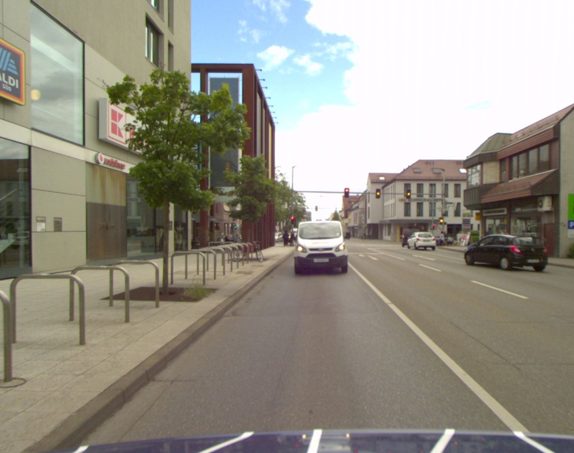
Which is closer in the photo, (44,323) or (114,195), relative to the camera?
(44,323)

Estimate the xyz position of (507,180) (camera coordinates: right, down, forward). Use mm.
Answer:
(15794, -3254, 26653)

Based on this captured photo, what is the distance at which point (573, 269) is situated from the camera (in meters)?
15.0

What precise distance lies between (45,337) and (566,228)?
24560 millimetres

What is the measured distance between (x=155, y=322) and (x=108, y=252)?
33.2ft

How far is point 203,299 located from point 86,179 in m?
8.40

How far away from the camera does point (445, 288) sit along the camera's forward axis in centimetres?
1014

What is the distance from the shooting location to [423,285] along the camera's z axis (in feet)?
35.1

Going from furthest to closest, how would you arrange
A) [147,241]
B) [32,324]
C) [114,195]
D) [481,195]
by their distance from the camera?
[481,195] > [147,241] > [114,195] > [32,324]

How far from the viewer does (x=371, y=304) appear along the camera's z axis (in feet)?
26.7

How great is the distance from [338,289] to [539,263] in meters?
8.46

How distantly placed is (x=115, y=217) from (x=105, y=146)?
9.27ft

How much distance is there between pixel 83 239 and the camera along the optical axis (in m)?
14.3

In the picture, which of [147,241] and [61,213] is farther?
[147,241]

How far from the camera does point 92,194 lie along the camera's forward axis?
48.6ft

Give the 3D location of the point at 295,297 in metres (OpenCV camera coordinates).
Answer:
(0.25, 1.81, 9.83)

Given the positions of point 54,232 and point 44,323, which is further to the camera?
point 54,232

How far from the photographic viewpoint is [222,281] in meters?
12.4

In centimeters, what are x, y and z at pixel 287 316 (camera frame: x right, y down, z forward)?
(3, 177, 768)

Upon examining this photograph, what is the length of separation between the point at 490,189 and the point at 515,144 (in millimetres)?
4091

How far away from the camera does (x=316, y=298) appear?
957cm

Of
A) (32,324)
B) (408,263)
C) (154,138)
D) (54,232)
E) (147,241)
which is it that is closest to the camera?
(32,324)

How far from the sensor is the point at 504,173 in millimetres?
27469
